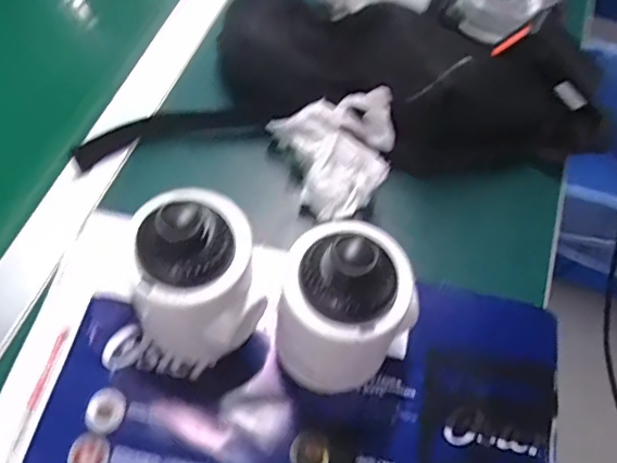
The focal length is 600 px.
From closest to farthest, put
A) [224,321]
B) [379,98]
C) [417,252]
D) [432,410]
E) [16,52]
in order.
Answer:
[224,321], [432,410], [379,98], [417,252], [16,52]

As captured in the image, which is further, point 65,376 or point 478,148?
point 478,148

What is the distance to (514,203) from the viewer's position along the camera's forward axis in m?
0.478

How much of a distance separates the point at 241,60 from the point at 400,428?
314mm

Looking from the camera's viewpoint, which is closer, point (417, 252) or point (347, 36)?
point (347, 36)

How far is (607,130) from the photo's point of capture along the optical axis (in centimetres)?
49.9

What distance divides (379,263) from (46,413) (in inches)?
9.22

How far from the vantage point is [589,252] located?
1.060 metres

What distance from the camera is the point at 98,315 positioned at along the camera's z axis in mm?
411

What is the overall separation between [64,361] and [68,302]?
41 mm

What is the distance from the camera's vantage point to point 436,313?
1.385ft

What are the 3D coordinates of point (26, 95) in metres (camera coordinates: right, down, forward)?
(-0.276, -0.133, 0.590)

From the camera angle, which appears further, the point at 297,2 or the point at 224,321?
the point at 297,2

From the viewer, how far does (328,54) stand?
0.463 meters

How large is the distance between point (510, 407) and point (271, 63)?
0.315m

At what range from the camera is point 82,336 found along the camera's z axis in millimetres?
404

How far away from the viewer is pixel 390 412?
1.305ft

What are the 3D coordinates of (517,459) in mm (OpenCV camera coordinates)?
(134, 145, 386)

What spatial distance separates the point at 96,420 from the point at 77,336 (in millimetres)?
58

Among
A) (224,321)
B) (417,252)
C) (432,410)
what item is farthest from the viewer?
(417,252)

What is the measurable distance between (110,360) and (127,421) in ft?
0.140

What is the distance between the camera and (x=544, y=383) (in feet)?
1.355

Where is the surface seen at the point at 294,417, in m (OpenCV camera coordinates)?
(-0.009, 0.120, 0.389)
